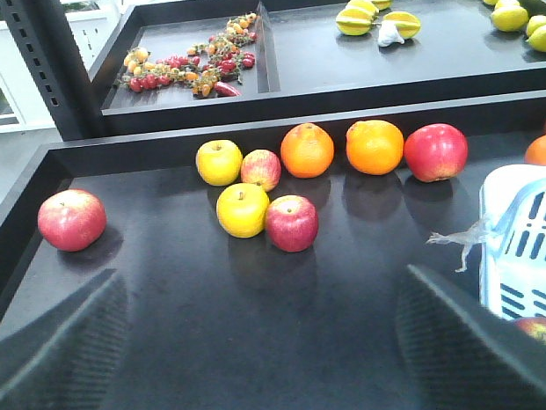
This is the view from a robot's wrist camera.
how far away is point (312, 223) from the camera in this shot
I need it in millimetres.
603 millimeters
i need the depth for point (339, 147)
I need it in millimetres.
796 millimeters
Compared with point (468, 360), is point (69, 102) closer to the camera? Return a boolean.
False
